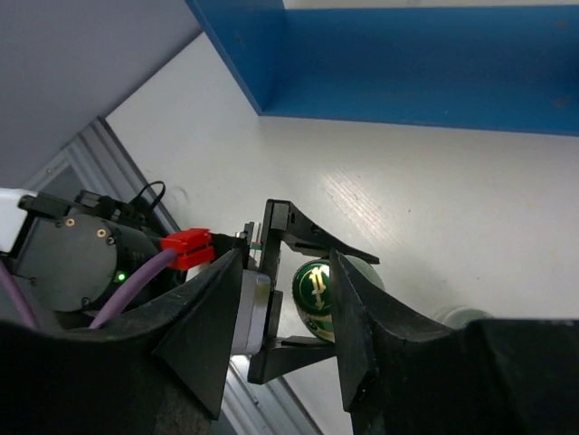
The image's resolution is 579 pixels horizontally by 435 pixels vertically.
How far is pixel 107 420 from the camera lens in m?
0.049

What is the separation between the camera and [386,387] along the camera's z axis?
55 mm

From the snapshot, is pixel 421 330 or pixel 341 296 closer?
pixel 421 330

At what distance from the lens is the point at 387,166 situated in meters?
0.521

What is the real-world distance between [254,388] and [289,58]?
0.513 m

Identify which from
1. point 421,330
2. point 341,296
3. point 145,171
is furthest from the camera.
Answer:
point 145,171

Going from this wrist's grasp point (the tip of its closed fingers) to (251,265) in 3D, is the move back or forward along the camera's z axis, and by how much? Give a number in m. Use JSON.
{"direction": "forward", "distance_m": 0.074}

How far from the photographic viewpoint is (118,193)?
0.611m

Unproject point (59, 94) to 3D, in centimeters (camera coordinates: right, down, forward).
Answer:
(-39.3, -20.0, 58.2)

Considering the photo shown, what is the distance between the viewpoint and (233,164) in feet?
1.896

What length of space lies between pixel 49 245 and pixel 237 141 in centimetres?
41.0

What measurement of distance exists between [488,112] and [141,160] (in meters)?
0.559

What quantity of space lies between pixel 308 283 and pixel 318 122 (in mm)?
436

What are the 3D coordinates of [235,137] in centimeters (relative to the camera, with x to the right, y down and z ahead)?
(-10.1, -13.0, 59.0)

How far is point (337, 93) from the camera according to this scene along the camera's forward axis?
0.558 metres

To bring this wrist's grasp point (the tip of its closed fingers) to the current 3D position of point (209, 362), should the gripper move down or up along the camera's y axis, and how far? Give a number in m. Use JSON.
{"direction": "down", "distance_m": 0.018}

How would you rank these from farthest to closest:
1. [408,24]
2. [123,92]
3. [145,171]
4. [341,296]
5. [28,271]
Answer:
[123,92] > [145,171] > [408,24] > [28,271] > [341,296]

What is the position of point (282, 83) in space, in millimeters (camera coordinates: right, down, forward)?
(-23, -217, 584)

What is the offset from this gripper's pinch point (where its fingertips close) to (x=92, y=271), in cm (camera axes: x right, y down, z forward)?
(-10.9, 1.3, 4.8)

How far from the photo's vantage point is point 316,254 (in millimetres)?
301

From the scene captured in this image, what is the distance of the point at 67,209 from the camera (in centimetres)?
27.3

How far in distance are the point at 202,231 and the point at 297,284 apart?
0.054 m

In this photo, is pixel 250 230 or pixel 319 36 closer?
pixel 250 230

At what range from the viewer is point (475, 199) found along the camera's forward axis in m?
0.483

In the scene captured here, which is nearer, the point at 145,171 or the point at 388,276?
the point at 388,276

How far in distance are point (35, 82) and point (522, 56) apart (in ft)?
2.397

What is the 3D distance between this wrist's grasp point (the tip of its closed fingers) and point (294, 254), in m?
0.372
